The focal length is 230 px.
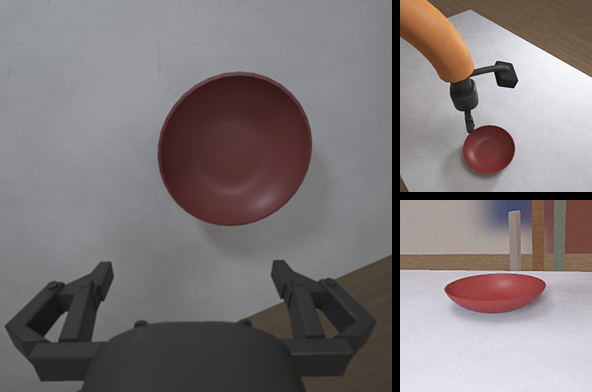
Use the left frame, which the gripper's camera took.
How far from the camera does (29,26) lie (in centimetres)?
22.5

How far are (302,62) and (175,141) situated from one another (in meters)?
0.154

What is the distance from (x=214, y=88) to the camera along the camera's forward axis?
224 millimetres

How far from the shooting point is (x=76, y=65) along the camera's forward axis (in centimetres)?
23.7

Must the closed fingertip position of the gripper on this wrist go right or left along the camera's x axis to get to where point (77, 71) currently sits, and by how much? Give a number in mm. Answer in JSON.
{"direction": "left", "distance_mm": 121}

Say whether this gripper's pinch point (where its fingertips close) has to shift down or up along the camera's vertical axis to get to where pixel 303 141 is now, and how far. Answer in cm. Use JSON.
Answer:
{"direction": "up", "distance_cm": 9.8}

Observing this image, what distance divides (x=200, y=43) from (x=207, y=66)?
0.074 feet

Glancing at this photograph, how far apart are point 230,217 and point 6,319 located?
383 mm

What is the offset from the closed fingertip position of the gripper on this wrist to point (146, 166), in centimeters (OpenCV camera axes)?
(-5.7, -7.7, 14.2)

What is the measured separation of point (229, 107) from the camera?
245mm

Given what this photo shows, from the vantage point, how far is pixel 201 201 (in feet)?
0.892

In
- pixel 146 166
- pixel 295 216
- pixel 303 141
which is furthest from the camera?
pixel 295 216

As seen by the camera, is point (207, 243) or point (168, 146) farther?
point (207, 243)

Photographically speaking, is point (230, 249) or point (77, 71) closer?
point (77, 71)

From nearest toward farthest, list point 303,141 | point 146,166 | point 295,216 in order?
point 303,141, point 146,166, point 295,216

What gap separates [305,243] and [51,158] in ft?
1.109

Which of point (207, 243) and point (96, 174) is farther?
point (207, 243)

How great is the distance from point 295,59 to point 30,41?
266 millimetres

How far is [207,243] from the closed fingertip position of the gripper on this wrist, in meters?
0.182

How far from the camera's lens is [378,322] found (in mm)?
1321

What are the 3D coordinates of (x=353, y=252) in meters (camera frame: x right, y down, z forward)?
(0.217, 0.078, 0.319)

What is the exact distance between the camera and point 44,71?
0.783 ft

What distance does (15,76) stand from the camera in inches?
9.46

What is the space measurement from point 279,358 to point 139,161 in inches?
9.53

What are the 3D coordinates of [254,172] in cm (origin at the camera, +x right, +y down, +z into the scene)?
(6.9, -2.8, 27.4)

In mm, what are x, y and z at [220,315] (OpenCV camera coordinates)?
(39, 186, 359)

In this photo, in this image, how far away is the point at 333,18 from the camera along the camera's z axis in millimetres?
224
